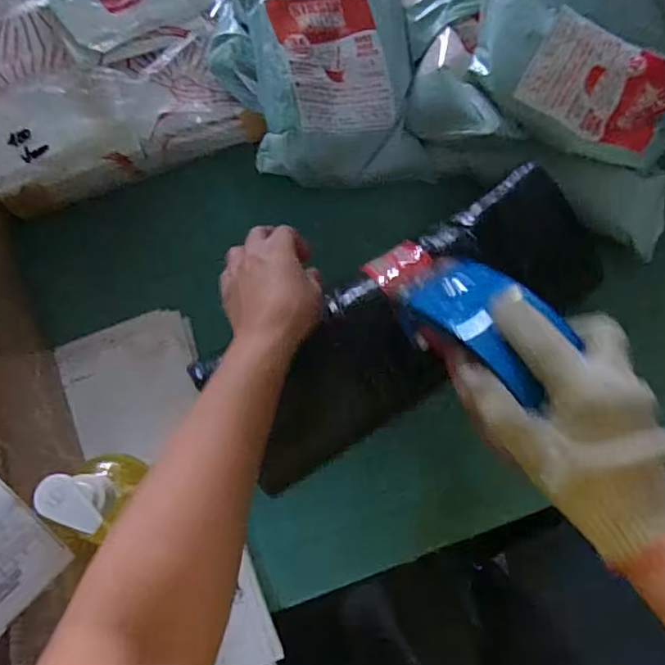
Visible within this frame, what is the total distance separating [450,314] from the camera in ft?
1.17

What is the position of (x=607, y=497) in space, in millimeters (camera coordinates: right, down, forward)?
(143, 86, 294)

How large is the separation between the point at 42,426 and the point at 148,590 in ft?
0.67

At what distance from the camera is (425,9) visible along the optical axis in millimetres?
526

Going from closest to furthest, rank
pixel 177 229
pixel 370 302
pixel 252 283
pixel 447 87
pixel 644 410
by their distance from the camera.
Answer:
pixel 644 410, pixel 252 283, pixel 370 302, pixel 447 87, pixel 177 229

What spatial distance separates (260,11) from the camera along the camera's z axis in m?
0.49

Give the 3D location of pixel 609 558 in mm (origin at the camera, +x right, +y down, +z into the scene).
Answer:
(146, 119, 298)

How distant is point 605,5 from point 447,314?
325 millimetres

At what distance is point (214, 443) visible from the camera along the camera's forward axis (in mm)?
313

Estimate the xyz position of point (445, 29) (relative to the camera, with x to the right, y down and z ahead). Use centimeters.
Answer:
(10.3, -27.6, 51.4)

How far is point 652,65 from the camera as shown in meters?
0.47

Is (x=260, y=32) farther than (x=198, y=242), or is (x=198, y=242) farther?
(x=198, y=242)

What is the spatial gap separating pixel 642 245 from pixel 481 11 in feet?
0.83

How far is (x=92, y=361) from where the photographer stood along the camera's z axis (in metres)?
0.49

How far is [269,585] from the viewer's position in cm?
45.8

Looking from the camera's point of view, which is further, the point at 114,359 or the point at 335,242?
the point at 335,242

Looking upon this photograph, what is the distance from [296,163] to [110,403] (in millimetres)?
263

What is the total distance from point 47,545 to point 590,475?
0.31 meters

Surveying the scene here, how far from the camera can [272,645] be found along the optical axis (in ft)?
1.47

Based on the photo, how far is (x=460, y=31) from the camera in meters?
0.51

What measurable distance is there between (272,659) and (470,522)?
191mm

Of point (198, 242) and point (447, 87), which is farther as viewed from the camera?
point (198, 242)

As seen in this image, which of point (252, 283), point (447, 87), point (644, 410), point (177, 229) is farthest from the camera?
point (177, 229)
